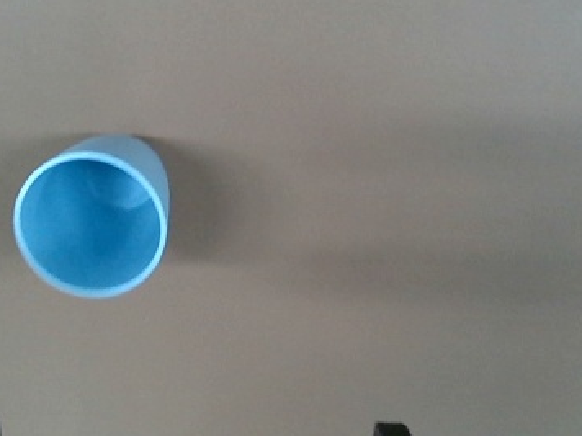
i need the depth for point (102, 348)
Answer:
45.5 centimeters.
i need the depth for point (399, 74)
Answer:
40.8 centimeters.
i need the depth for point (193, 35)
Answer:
38.9 centimeters.
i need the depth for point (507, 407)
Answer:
49.7 centimeters.
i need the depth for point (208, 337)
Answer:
45.9 centimeters.
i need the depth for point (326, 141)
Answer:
41.8 centimeters.
